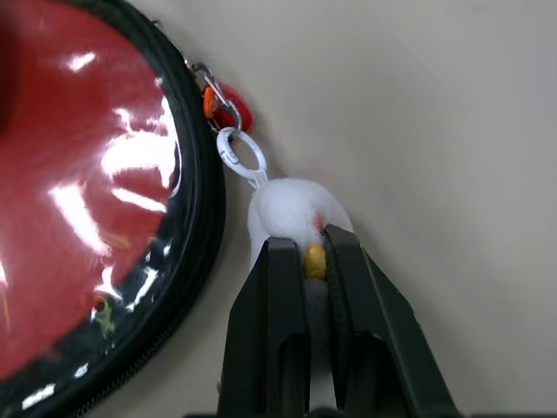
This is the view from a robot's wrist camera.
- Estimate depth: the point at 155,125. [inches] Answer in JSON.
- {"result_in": 5.3}
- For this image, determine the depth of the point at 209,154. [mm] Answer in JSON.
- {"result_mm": 130}
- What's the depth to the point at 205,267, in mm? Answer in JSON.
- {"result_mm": 127}
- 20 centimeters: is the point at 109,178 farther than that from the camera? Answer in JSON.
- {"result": false}
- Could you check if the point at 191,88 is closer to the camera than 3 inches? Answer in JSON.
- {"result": false}
